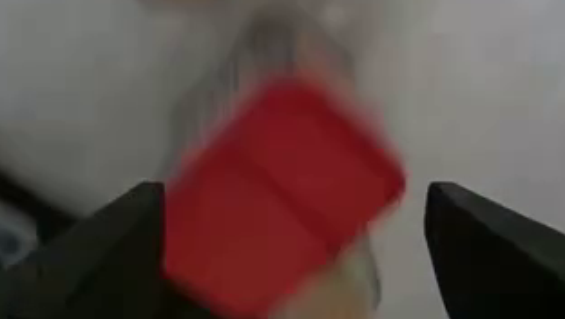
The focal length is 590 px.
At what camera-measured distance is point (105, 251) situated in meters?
0.08

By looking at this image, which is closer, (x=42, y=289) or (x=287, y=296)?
(x=42, y=289)

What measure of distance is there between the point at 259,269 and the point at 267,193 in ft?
0.07

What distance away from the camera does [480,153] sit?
0.24 metres

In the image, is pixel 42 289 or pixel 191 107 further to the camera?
pixel 191 107

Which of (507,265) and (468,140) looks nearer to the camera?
(507,265)

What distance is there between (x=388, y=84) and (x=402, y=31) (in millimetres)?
21

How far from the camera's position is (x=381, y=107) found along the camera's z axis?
0.23 metres

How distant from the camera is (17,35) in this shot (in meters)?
0.21

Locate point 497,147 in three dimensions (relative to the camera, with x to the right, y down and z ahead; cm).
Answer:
(8.4, -0.5, 23.8)

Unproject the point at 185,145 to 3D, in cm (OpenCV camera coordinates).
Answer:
(-3.9, -0.6, 23.1)

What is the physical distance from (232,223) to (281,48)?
0.09 meters

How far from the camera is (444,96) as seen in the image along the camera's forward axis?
0.23 metres

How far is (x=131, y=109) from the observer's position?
8.77 inches

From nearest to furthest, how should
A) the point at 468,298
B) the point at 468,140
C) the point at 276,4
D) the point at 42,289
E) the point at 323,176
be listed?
1. the point at 42,289
2. the point at 468,298
3. the point at 323,176
4. the point at 276,4
5. the point at 468,140

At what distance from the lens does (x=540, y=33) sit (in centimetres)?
21.7

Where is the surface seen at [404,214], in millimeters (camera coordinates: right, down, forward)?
(50, 22, 250)

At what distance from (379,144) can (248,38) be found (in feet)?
0.29

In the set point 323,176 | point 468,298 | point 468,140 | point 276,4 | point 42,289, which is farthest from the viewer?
point 468,140

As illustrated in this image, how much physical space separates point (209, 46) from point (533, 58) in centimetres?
12.1

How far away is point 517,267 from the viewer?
8.0 centimetres

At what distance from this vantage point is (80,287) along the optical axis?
0.219ft

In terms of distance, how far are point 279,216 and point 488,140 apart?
12.4cm
